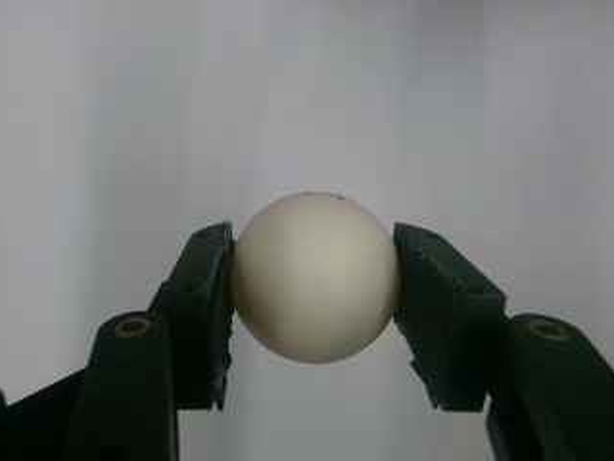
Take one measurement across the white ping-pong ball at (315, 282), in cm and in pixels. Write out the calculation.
True size ≈ 3.4 cm
Endpoints: (315, 193), (315, 362)
Size in the image = 362 - 193 = 169 px
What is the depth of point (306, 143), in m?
0.266
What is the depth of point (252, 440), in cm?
25.1
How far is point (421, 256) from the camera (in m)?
0.076
